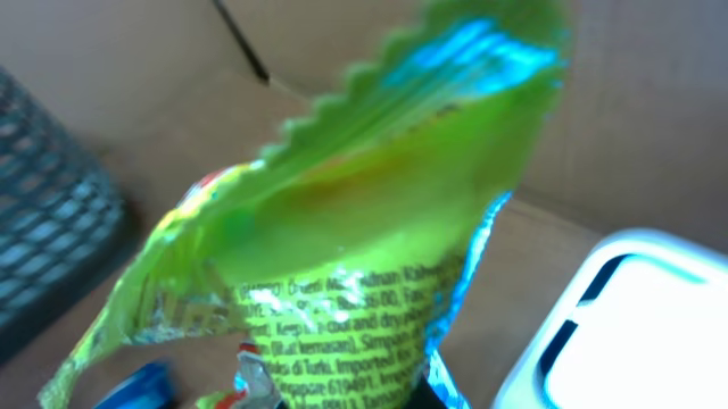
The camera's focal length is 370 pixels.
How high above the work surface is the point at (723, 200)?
6.5 cm

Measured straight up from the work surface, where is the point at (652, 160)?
7.9 cm

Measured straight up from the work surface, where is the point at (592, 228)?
0.0 cm

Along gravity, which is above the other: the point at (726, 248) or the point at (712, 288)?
the point at (712, 288)

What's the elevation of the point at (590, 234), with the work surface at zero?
0.0 cm

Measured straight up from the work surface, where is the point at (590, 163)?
5.9 cm

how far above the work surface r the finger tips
18.5 cm

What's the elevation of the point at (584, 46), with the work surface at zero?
14.5 cm

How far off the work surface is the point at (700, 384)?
7.8 cm

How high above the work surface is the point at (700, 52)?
14.9 cm

